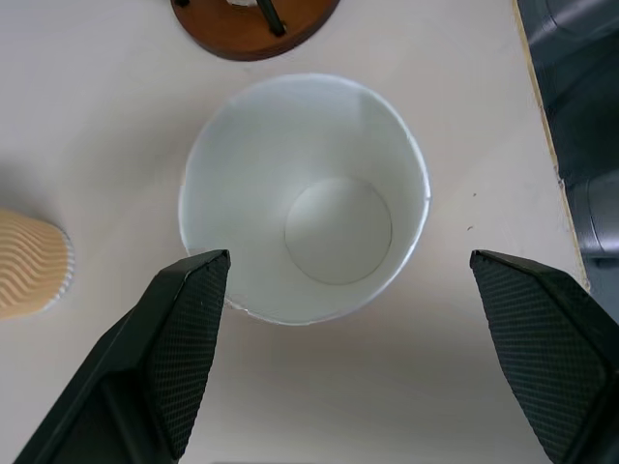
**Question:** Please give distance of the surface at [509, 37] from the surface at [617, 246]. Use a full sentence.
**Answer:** The surface at [509, 37] and the surface at [617, 246] sit about 0.259 meters from each other.

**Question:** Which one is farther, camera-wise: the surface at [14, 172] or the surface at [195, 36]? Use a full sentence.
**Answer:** For the surface at [14, 172] versus the surface at [195, 36], the deeper object is the surface at [14, 172].

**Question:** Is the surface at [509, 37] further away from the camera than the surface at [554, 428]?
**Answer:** Yes

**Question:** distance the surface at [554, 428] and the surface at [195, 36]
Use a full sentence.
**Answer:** As the crow flies, the surface at [554, 428] to the surface at [195, 36] is 0.241 meters.

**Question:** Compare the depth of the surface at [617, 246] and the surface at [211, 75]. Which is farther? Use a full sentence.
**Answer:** Between the surface at [617, 246] and the surface at [211, 75], the more distant from the lens is the surface at [617, 246].

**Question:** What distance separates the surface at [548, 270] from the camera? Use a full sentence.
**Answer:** Along the camera's viewing axis, the surface at [548, 270] is 0.079 meters out.

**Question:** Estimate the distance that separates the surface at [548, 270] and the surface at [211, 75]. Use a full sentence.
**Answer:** Measured in 3D, the distance from the surface at [548, 270] to the surface at [211, 75] is 0.209 meters.

